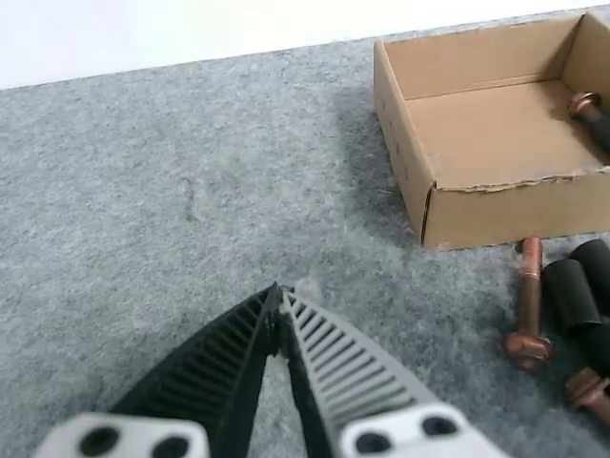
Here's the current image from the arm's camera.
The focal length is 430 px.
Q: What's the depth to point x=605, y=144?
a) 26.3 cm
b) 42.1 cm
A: a
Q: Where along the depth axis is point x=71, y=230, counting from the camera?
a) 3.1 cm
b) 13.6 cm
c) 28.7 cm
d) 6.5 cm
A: c
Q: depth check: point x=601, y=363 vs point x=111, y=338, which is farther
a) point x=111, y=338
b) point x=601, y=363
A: a
